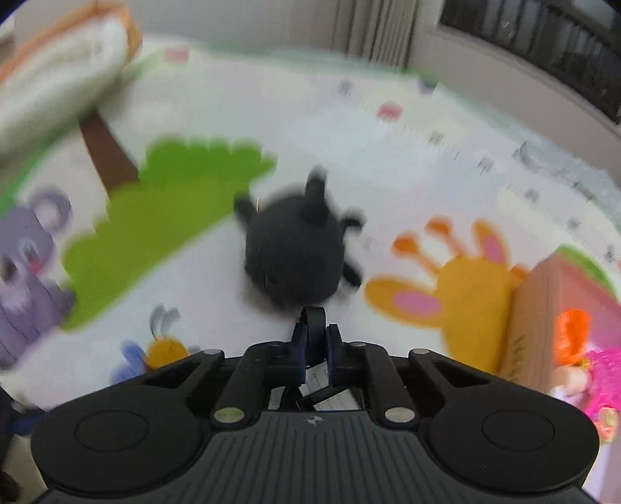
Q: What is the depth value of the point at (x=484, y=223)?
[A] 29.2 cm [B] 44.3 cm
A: [A]
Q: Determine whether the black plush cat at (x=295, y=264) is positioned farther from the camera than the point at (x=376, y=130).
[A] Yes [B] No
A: [B]
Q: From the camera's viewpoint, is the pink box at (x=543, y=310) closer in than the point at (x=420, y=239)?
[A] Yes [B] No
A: [A]
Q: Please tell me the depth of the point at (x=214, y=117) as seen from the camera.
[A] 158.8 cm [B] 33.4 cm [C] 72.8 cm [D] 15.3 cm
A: [B]
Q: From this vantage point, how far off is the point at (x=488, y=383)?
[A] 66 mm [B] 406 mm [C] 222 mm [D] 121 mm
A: [A]
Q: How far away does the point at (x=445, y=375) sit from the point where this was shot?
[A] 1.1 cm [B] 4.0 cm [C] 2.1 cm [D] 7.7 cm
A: [D]
